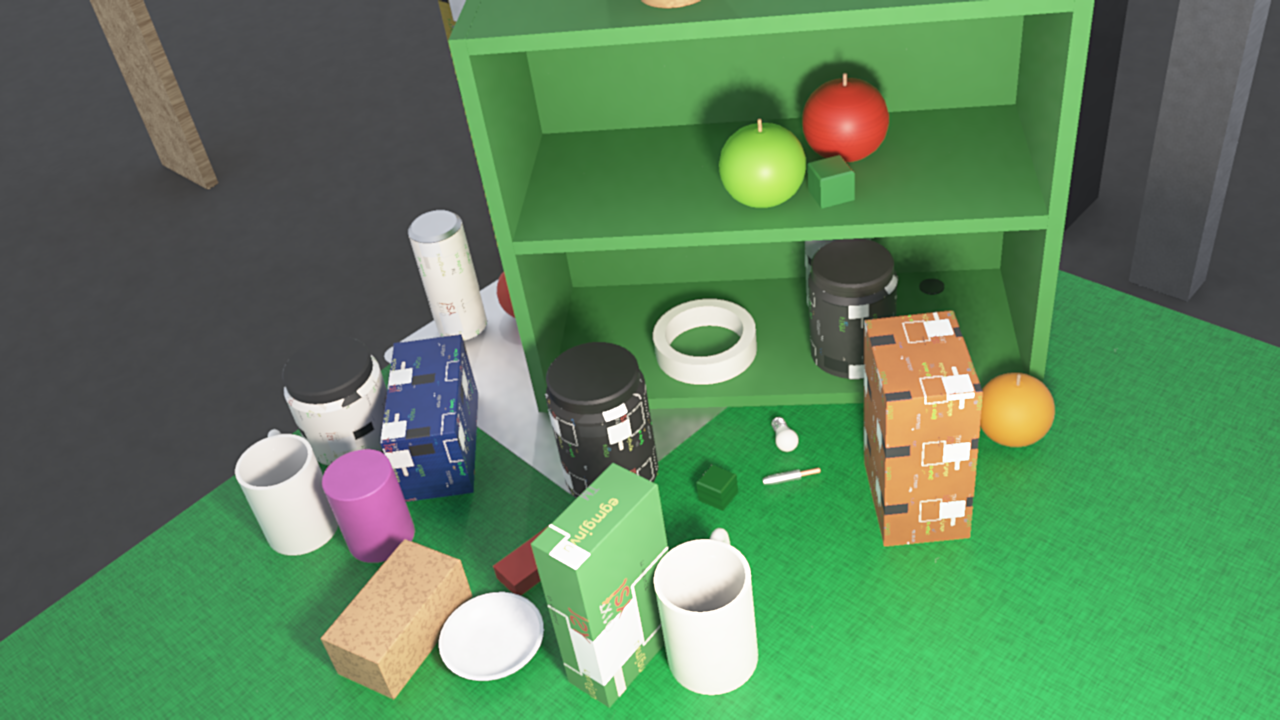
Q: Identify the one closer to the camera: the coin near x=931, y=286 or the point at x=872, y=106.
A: the point at x=872, y=106
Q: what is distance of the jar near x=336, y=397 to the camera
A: around 107.7cm
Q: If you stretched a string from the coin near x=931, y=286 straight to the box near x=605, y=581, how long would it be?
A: around 53.9cm
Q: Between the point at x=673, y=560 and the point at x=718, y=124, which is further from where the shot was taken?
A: the point at x=718, y=124
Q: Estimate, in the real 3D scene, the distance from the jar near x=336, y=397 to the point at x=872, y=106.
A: around 53.2cm
